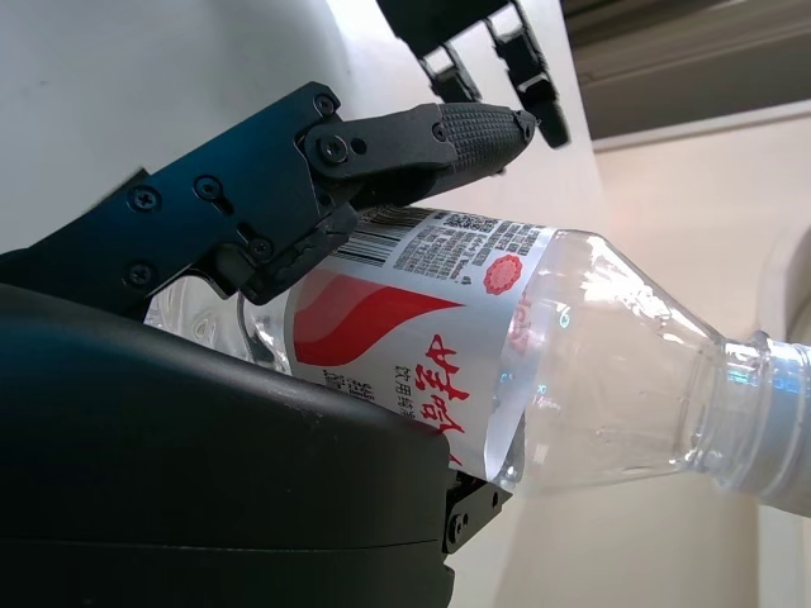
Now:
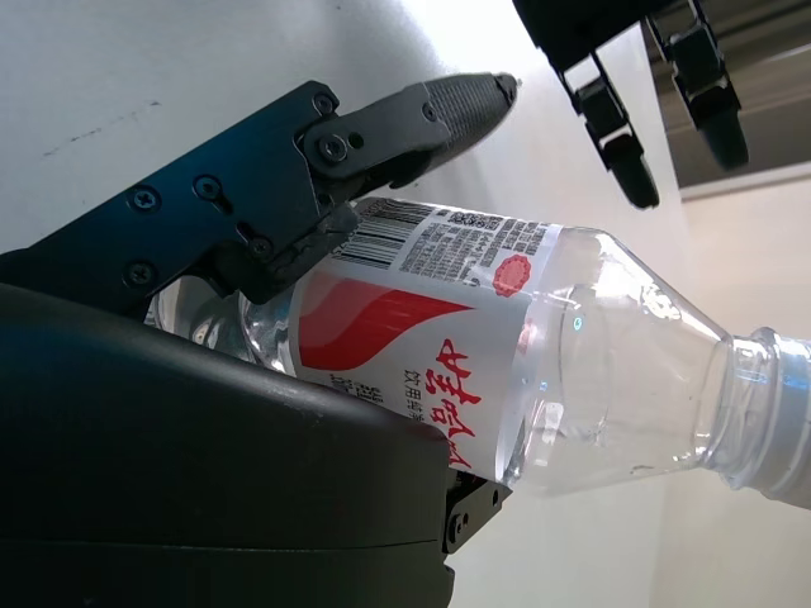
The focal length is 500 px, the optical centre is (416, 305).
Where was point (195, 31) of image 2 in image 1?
[80, 39]
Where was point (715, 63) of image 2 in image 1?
[532, 66]
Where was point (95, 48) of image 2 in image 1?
out of view
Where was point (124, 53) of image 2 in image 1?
[20, 63]
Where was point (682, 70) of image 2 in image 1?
[508, 68]
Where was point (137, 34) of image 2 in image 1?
[29, 47]
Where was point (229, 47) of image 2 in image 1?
[111, 50]
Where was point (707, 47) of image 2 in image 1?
[525, 53]
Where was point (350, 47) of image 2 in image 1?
[224, 40]
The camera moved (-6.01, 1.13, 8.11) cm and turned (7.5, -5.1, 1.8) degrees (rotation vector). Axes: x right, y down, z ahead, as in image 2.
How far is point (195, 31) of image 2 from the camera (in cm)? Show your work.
Same point in image 1: (80, 39)
Lens distortion: small
With the camera's turn undone = (80, 39) rotated by (-7.5, 5.1, -1.8) degrees = (151, 138)
Disparity in y = 138 - 31 = 107 px
Pixels from centre = 138 - 305 = -167 px
Depth = (focal length * move down - pixels from centre * move ahead) / disparity = (500 * 1.13 - (-167) * 8.11) / 107 = (565 - (-1354.37)) / 107 = 1919.37 / 107 = 17.9 cm
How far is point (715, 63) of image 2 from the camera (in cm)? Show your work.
Same point in image 1: (532, 66)
Lens distortion: small
With the camera's turn undone = (532, 66) rotated by (-7.5, 5.1, -1.8) degrees = (566, 134)
Disparity in x = 566 - 715 = -149 px
Pixels from centre = 566 - 416 = 150 px
Depth = (focal length * move right - pixels from centre * move ahead) / disparity = (500 * (-6.01) - 150 * 8.11) / (-149) = (-3005 - 1216.5) / (-149) = -4221.5 / (-149) = 28.3 cm
